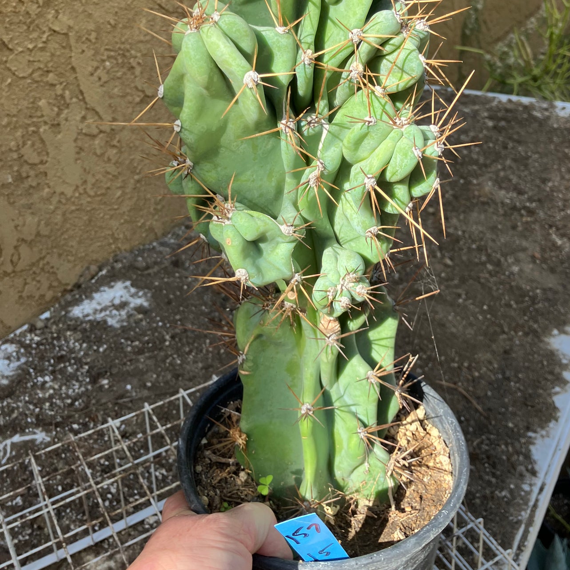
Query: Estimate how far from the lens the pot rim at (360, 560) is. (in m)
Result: About 0.490m.
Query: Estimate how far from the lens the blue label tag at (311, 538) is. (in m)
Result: About 0.507m.
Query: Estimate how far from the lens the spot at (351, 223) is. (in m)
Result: About 0.504m.
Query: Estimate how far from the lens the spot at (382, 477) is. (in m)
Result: About 0.567m.
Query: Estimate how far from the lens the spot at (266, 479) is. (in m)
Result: About 0.553m.
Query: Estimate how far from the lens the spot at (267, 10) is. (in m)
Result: About 0.497m.
